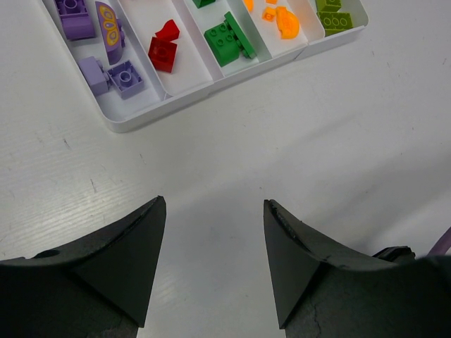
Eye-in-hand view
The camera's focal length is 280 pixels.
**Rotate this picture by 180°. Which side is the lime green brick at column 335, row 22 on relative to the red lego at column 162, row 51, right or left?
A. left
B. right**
A.

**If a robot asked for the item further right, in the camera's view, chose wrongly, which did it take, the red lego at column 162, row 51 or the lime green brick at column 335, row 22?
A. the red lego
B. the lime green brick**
A.

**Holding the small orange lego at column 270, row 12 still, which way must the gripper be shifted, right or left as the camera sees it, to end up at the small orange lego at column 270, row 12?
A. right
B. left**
A.

